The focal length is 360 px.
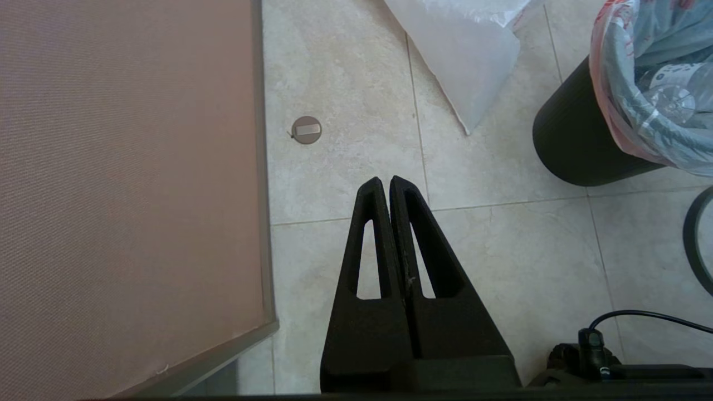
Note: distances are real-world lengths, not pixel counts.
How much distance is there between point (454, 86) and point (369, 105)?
0.545 ft

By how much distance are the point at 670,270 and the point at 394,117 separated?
0.59m

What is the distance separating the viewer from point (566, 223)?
67.6 centimetres

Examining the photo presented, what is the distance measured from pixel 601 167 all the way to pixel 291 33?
0.65m

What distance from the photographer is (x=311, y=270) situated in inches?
25.45

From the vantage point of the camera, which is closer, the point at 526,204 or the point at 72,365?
the point at 72,365

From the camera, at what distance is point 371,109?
71.8cm

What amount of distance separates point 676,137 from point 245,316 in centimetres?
58.7

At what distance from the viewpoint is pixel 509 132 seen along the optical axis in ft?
2.35

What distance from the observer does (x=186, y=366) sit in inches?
14.07

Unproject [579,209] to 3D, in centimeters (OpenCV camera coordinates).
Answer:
(42.3, 0.9, 68.1)

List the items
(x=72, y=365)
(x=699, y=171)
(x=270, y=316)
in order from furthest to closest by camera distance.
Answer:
(x=270, y=316)
(x=699, y=171)
(x=72, y=365)

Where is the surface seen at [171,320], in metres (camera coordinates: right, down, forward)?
(-0.175, 0.109, 0.341)

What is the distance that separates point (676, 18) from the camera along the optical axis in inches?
20.07

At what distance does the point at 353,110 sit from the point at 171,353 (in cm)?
52.9

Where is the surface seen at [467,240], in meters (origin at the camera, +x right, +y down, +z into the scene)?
(0.205, 0.066, 0.669)

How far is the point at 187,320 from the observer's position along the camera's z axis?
1.197 ft

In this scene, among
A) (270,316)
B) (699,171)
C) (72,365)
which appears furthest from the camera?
(270,316)

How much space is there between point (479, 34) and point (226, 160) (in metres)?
0.45

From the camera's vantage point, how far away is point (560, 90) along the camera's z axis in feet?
2.06

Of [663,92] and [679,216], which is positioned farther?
[679,216]

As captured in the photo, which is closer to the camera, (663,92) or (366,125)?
(663,92)

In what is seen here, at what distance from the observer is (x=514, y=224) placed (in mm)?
675
